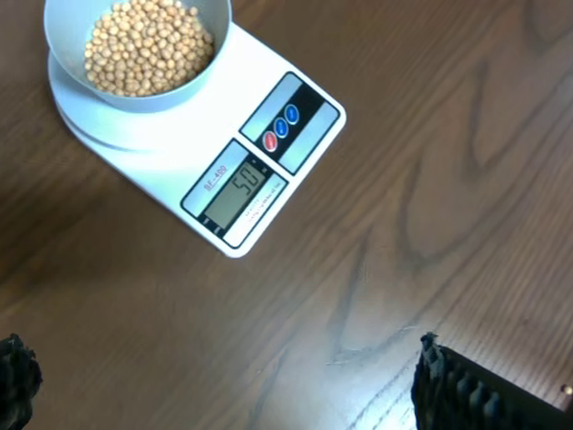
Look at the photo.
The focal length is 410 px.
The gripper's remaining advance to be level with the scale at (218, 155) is 22.8 centimetres.
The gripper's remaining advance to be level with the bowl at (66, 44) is 22.3 centimetres.
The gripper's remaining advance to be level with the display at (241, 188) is 21.7 centimetres.
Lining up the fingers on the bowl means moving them 10.8 centimetres to the left and 6.2 centimetres up.
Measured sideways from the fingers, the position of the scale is 0.7 centimetres to the left.
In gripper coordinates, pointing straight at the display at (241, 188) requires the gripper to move down.
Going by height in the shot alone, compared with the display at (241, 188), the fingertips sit lower.
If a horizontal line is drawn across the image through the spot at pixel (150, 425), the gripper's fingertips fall above it.
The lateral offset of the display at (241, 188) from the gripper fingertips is 1.0 centimetres to the right.
